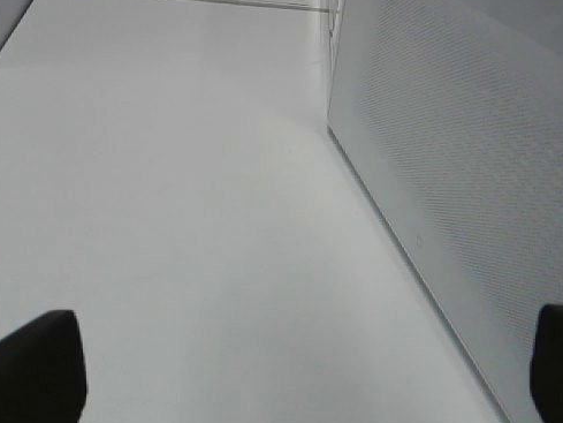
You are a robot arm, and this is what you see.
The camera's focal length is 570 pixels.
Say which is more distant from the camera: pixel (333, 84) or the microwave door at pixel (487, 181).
pixel (333, 84)

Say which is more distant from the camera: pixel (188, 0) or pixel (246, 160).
pixel (188, 0)

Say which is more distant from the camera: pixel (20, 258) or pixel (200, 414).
pixel (20, 258)

